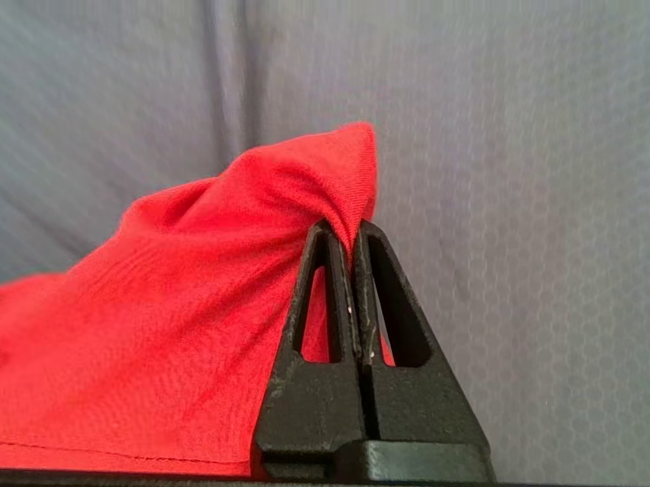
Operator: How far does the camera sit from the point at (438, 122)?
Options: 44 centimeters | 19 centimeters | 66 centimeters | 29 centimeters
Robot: 19 centimeters
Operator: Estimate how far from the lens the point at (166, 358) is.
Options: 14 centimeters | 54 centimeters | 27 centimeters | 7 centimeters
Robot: 14 centimeters
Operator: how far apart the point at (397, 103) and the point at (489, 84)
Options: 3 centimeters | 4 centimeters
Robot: 4 centimeters
